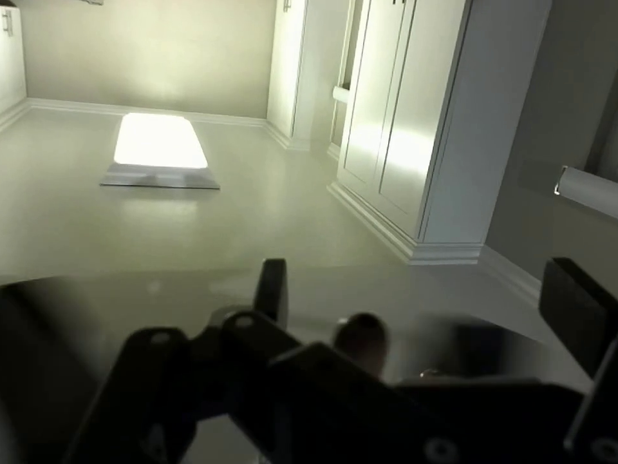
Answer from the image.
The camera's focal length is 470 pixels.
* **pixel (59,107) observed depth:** 3.68 meters
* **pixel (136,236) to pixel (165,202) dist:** 0.41 meters
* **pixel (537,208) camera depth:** 1.80 meters
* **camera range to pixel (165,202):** 2.31 meters
